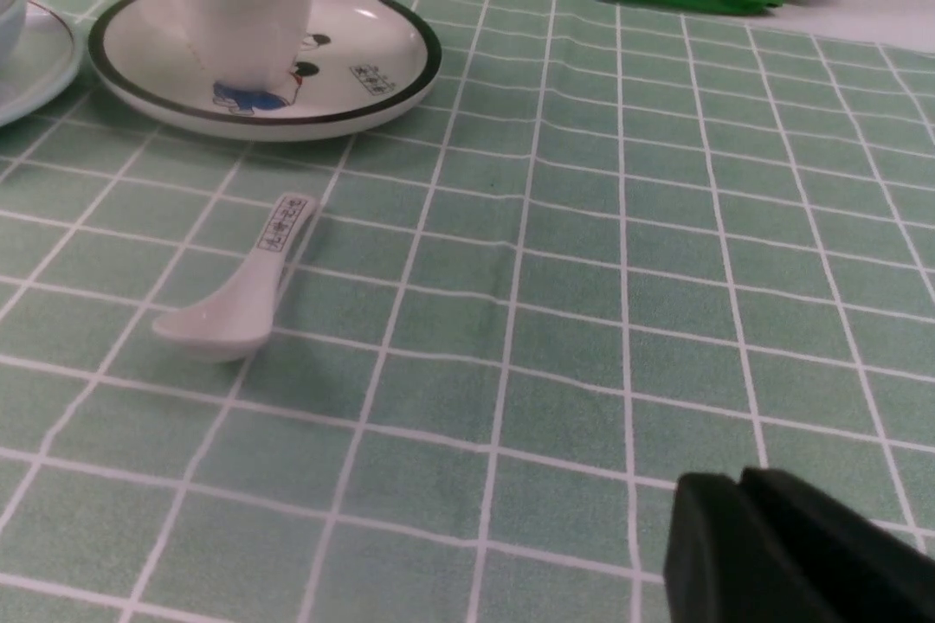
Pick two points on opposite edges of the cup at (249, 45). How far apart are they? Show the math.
Real size ~ 5.8 cm
Endpoints: (190, 45), (300, 45)
Apparent size = 300 - 190 = 110 px
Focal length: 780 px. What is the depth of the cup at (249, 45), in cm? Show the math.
Distance from the camera = focal length * real size / apparent size = 780 * 5.8 / 110 = 41.1 cm
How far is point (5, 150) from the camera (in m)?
0.38
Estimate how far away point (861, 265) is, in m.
0.38
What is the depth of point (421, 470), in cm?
26.9
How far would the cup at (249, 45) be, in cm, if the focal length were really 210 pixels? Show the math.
Distance from the camera = focal length * real size / apparent size = 210 * 5.8 / 110 = 11.1 cm
